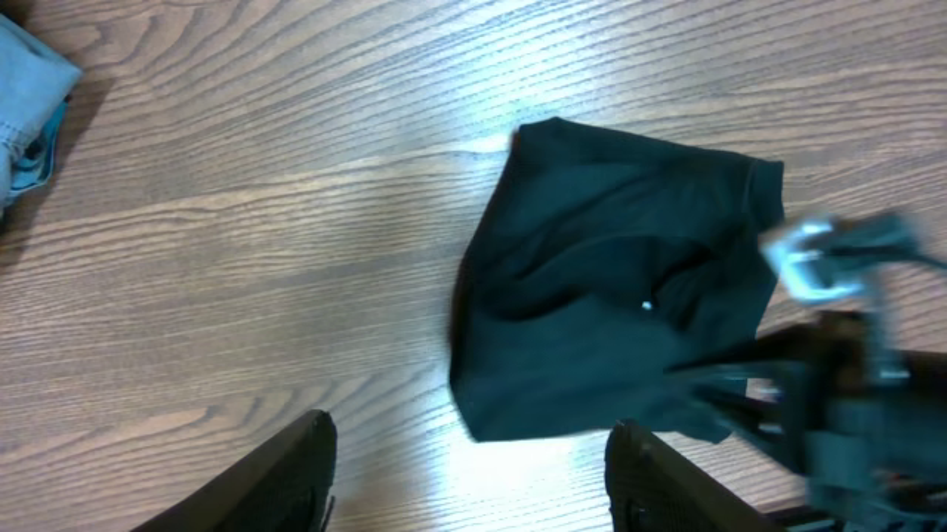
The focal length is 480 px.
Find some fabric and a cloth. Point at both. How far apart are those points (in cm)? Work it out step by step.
Fabric: pixel (616, 280), depth ≈ 37.1 cm
Cloth: pixel (37, 74), depth ≈ 27.5 cm
Difference in the image plane ≈ 38.1 cm
Depth difference = 37.1 - 27.5 = 9.6 cm
Straight-line distance = √(difference in the image plane² + depth difference²) = √(38.1² + 9.6²) = 39.3 cm
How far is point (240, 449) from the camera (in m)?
0.39
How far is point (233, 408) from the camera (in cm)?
38.2
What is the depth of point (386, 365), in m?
0.38
